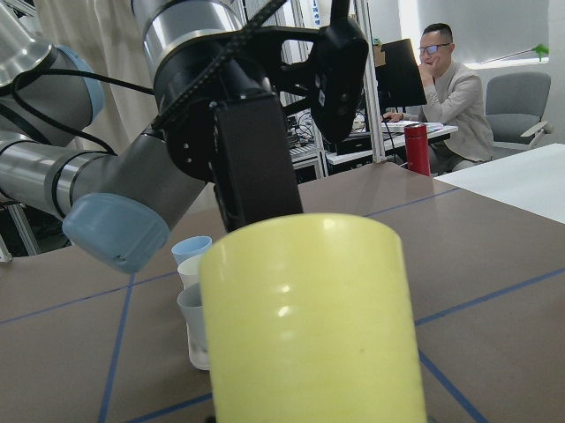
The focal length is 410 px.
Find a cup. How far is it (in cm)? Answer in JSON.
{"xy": [311, 332], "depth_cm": 10.3}
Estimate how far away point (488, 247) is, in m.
0.713
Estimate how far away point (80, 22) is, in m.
1.528
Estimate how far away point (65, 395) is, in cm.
57.2
